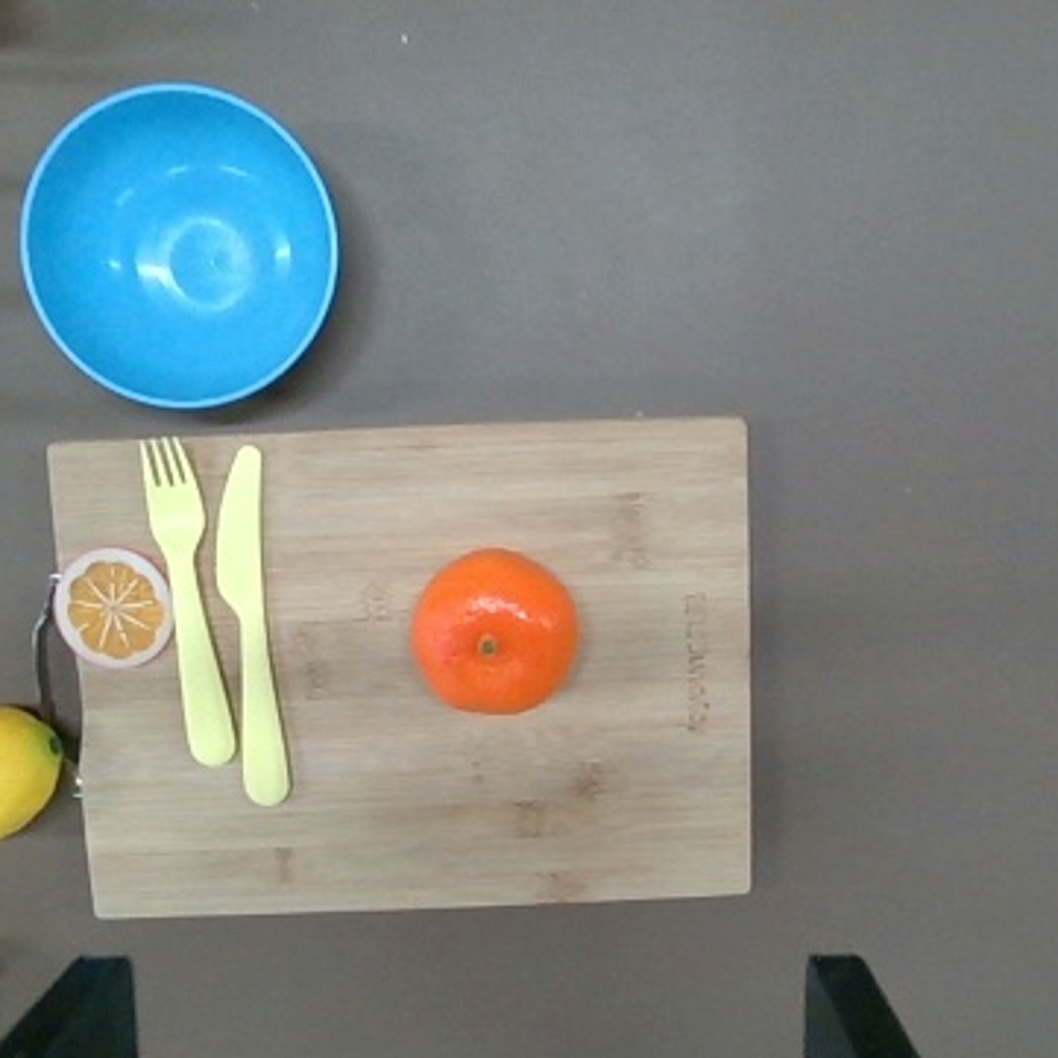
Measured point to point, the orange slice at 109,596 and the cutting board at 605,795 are 0.257 m apart.
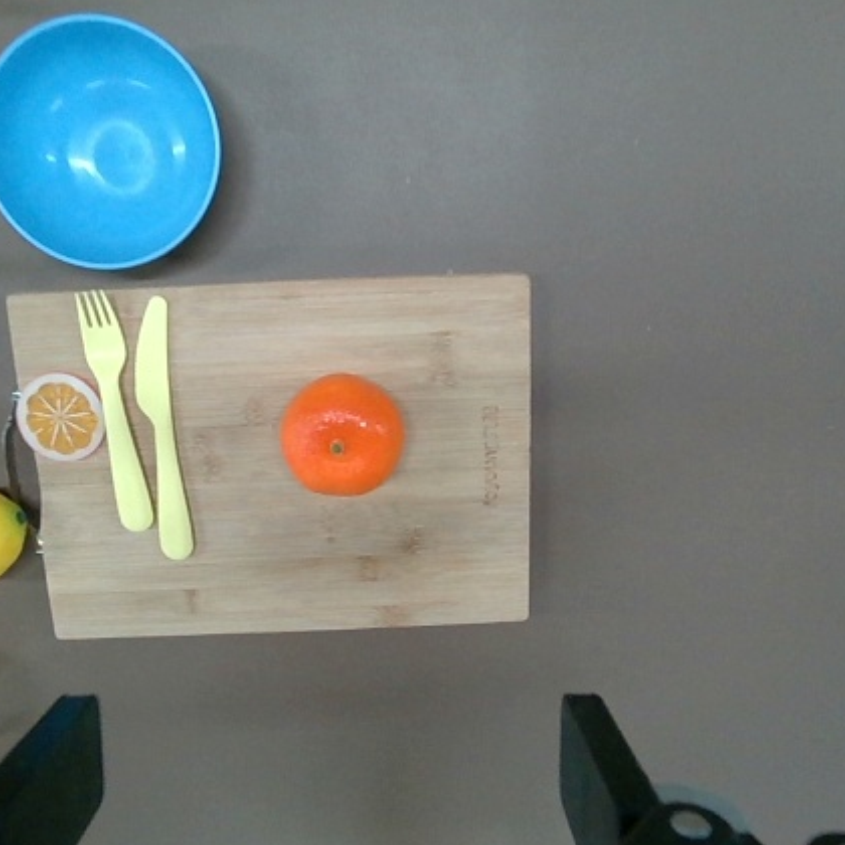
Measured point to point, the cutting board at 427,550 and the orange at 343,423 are 0.129 m apart.
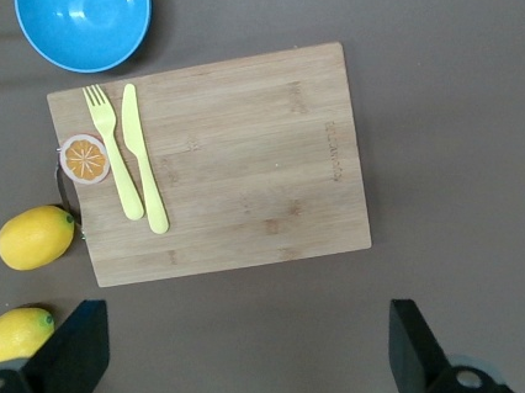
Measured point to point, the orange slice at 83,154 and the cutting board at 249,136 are 0.188 m apart.
